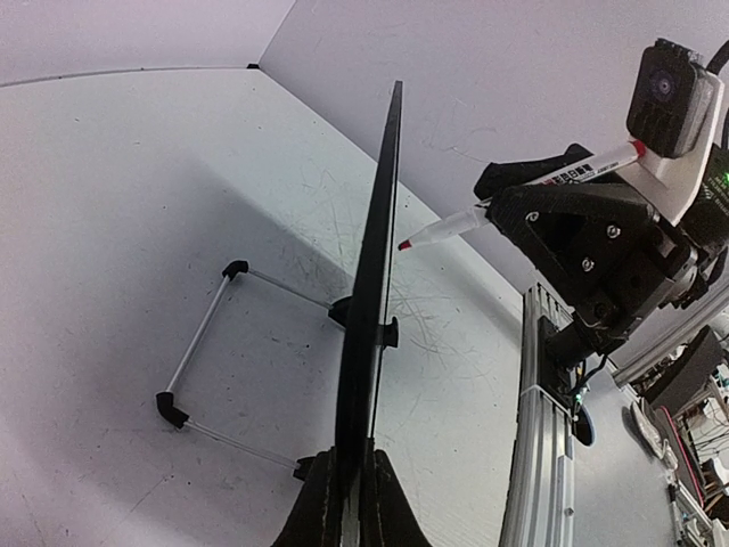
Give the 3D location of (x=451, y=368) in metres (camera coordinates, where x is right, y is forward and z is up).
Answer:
(0.111, 0.426, -0.117)

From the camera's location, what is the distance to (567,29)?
0.509 meters

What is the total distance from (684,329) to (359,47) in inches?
34.19

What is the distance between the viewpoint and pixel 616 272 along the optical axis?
0.548 feet

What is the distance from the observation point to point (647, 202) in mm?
145

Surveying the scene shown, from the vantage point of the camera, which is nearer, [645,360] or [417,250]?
[417,250]

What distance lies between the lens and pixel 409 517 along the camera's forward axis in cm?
6.2

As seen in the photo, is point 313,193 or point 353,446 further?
point 313,193

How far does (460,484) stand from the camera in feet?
1.029

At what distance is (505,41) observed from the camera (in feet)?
1.840

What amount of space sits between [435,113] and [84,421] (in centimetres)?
66.9

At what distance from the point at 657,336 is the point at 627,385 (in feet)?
0.443

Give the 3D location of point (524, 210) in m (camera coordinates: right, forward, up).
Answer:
(0.070, 0.149, 0.023)

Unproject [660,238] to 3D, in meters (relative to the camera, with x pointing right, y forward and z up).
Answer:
(0.154, 0.154, 0.014)

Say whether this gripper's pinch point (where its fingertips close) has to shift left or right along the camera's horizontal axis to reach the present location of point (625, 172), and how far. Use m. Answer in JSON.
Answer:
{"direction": "right", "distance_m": 0.138}

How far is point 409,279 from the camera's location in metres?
0.500

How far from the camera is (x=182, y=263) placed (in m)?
0.307

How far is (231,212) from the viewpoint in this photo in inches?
15.24

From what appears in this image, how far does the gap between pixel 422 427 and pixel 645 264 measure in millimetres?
251

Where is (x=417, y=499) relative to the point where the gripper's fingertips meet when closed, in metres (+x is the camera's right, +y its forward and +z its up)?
(0.051, 0.184, -0.141)

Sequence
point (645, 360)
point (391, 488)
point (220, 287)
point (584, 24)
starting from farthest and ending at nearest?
point (645, 360) → point (584, 24) → point (220, 287) → point (391, 488)

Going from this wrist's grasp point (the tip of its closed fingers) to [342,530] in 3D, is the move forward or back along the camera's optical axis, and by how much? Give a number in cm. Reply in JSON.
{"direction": "back", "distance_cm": 3.5}

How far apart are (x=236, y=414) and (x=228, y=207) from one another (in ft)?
0.728

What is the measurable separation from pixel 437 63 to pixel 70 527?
0.759 m

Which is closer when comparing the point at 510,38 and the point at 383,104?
the point at 510,38

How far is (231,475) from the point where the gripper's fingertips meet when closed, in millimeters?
167

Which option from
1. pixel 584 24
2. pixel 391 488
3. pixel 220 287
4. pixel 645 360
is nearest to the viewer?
pixel 391 488
